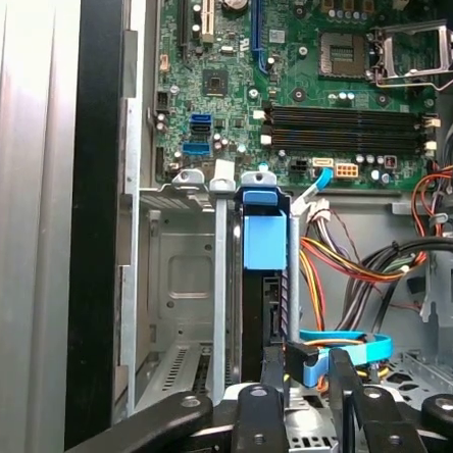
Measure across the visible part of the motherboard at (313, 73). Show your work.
Physical span ~ 23.6 cm
Edges: (158, 69), (437, 77)
Span in the image = sqrt((437 - 158)**2 + (77 - 69)**2) = 279 px
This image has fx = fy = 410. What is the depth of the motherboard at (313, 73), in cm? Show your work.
Depth = focal length * physical span / span in the image = 410 * 23.6 / 279 = 34.7 cm
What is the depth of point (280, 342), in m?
0.20
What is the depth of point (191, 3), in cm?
33.6
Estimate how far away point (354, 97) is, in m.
0.35
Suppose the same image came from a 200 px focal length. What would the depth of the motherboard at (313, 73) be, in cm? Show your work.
Depth = focal length * physical span / span in the image = 200 * 23.6 / 279 = 16.9 cm
